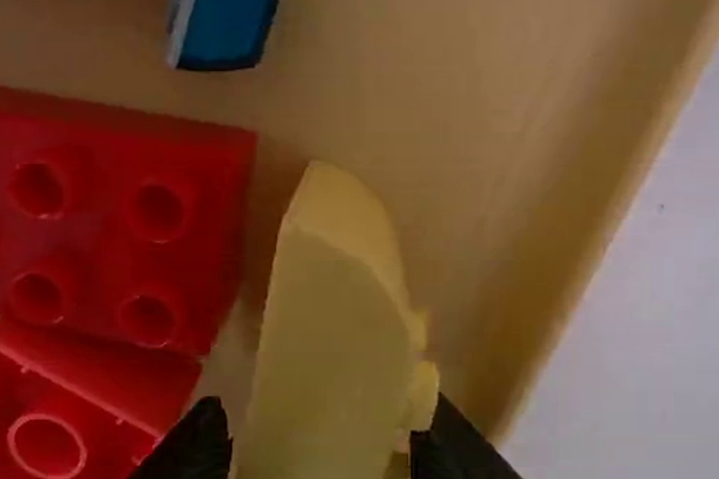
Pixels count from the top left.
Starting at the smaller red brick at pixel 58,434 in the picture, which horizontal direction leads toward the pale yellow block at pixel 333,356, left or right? right
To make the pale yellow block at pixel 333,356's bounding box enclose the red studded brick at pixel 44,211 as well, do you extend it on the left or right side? left
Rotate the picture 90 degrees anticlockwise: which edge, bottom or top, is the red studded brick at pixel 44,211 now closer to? bottom
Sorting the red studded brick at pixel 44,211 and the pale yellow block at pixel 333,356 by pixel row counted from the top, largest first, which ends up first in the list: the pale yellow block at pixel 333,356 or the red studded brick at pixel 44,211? the pale yellow block
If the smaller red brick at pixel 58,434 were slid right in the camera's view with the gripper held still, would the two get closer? yes
